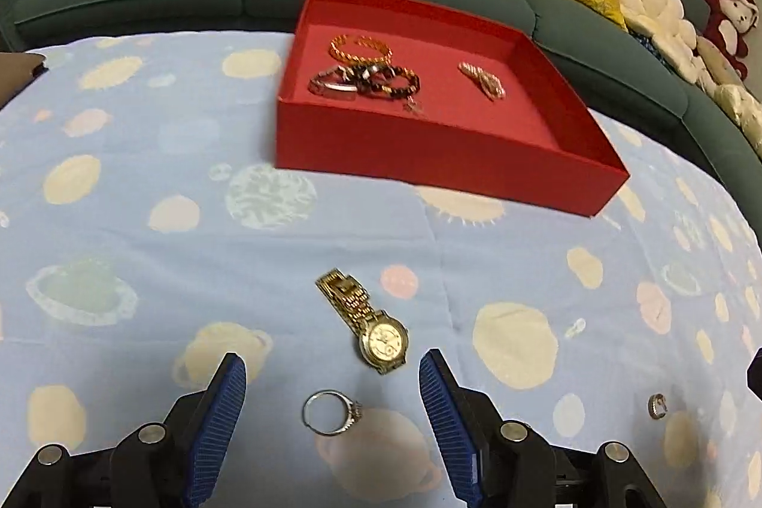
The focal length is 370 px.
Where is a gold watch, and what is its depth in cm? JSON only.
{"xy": [383, 337], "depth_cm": 16.0}
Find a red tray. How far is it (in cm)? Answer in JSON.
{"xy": [536, 145], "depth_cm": 18.4}
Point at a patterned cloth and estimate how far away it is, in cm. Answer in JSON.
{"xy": [117, 235], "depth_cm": 17.8}
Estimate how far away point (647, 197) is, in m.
0.275
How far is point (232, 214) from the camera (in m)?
0.194
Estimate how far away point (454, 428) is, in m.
0.085
